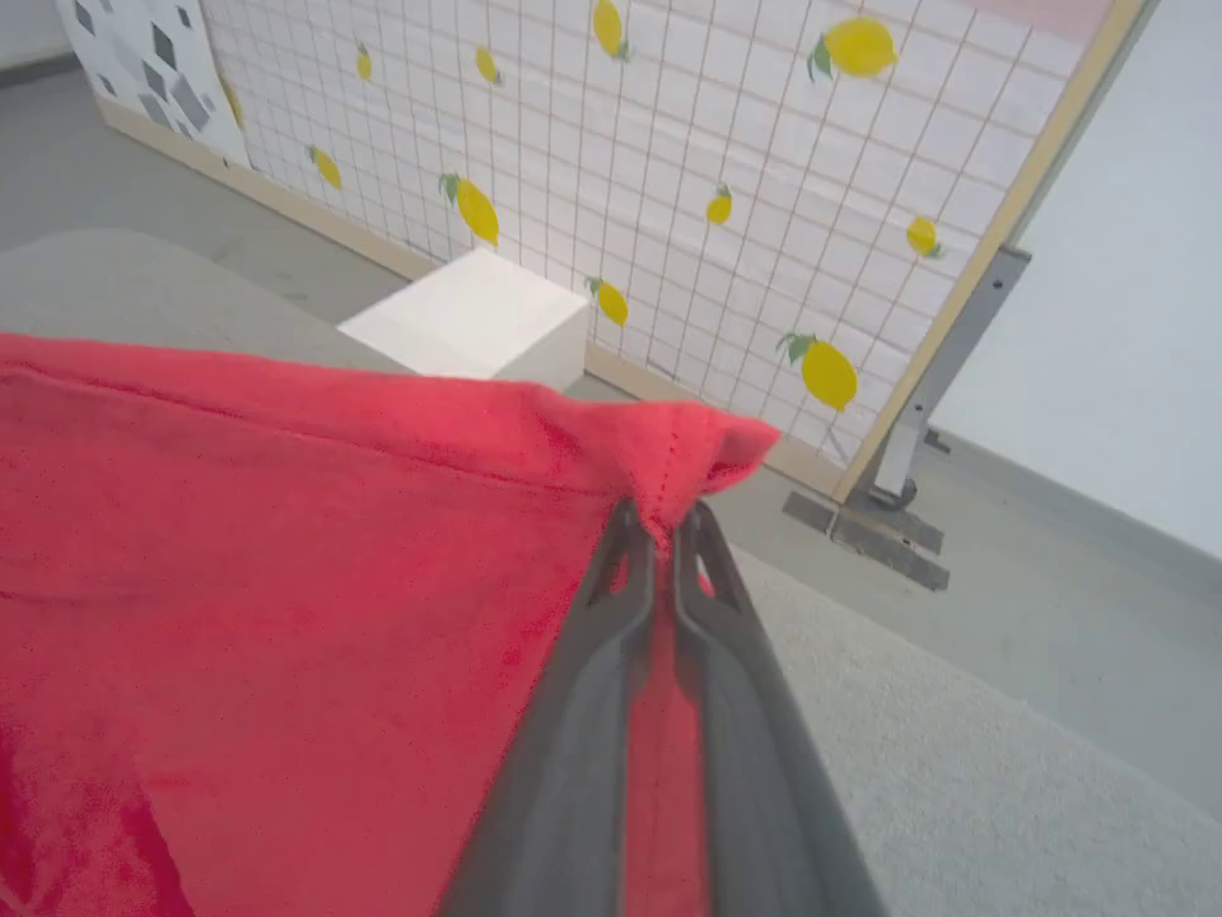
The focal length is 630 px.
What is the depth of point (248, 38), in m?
1.009
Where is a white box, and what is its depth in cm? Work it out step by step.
Pixel: (479, 322)
Edge pixels: (377, 303), (587, 327)
Span in pixels = sqrt((587 - 377)**2 + (327 - 303)**2) = 211 px
Real span ~ 30.9 cm
Distance = focal length * real span / span in pixels = 630 * 30.9 / 211 = 92.3 cm
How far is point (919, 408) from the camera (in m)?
0.955
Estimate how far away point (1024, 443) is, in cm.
94.7
